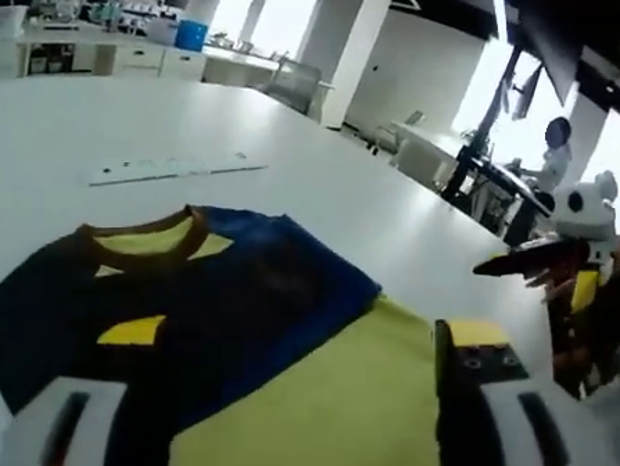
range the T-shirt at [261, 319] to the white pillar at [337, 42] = 4514 mm
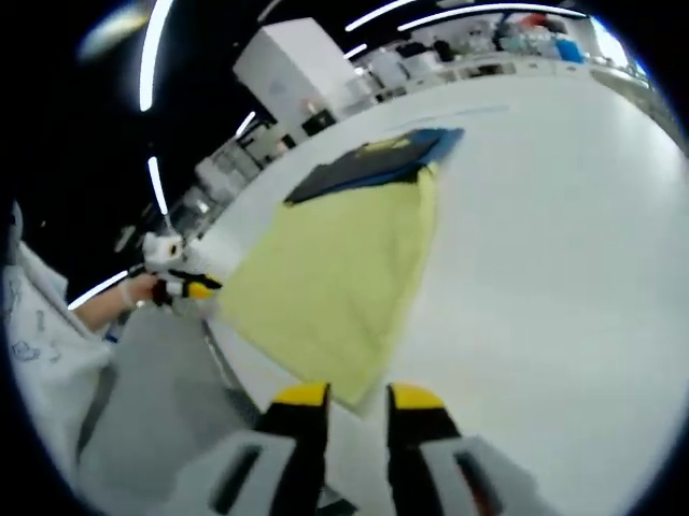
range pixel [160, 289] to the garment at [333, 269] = 375 mm
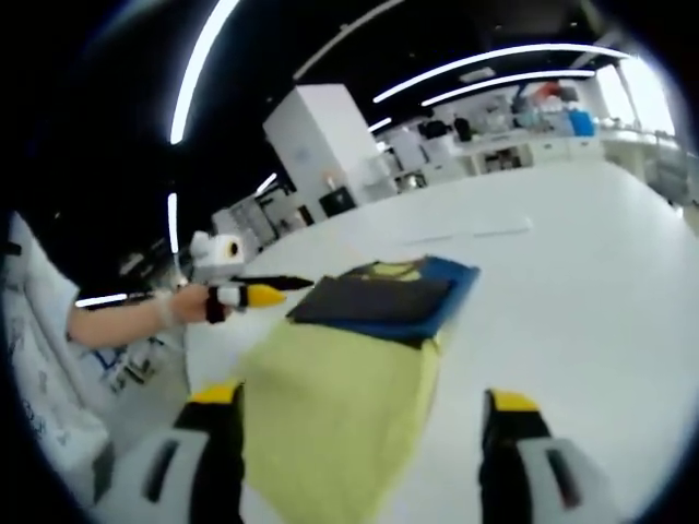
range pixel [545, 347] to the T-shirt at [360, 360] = 216 mm
